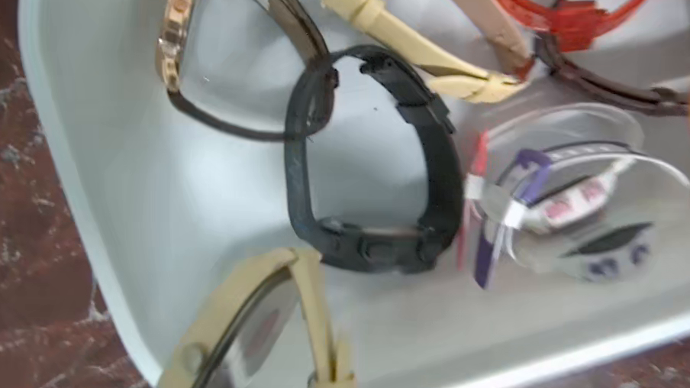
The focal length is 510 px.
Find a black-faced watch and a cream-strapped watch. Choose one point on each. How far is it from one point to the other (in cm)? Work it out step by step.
Black-faced watch: at (361, 249), depth: about 16.2 cm
Cream-strapped watch: at (462, 80), depth: about 17.0 cm
Offset across the image: about 6.1 cm
Depth offset = 17.0 - 16.2 = 0.8 cm
Distance = sqrt(offset across the image^2 + depth offset^2) = sqrt(6.1^2 + 0.8^2) = 6.2 cm
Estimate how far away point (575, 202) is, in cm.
17.1
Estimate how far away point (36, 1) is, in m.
0.135
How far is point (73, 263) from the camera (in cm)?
21.3
